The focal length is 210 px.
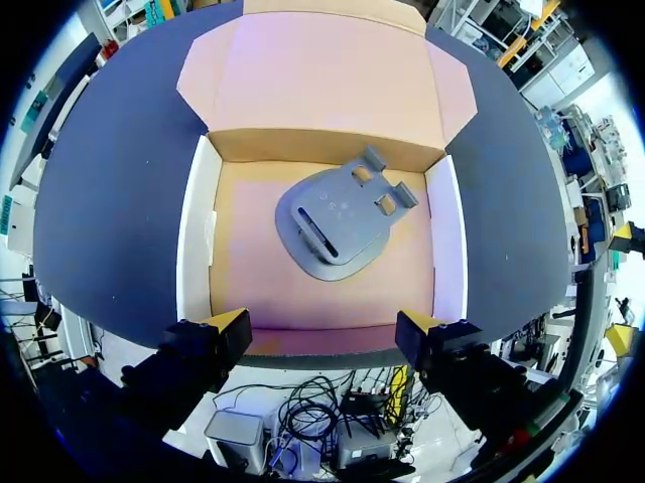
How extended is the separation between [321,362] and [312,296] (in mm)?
57

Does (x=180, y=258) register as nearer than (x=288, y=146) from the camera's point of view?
Yes

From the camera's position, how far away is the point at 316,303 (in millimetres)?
152

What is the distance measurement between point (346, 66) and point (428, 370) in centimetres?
20.0

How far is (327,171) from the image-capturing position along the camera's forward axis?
16.9 cm

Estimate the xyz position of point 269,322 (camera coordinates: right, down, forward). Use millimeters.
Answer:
(-41, 65, 146)

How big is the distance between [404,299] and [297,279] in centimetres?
8.7

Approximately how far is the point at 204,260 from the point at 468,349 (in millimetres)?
164

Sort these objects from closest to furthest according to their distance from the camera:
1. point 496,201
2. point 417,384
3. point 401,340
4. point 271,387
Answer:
point 401,340 → point 496,201 → point 271,387 → point 417,384

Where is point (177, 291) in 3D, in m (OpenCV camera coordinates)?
(-0.091, 0.034, 0.106)

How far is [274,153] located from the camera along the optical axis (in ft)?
0.515

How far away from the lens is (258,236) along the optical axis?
15.4cm

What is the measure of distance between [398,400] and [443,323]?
1131 mm

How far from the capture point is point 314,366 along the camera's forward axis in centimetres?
14.7

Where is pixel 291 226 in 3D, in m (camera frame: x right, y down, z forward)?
(-0.024, -0.007, 0.158)

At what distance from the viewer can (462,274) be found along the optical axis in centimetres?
12.8

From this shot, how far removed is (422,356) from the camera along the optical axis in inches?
2.76

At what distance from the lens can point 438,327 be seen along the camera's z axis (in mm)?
72

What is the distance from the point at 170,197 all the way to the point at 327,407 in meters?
0.955

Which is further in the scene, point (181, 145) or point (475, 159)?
point (475, 159)

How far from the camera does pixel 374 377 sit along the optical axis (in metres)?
0.763

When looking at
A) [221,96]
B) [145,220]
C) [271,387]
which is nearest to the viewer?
[221,96]

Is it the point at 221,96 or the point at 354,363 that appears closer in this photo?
the point at 221,96
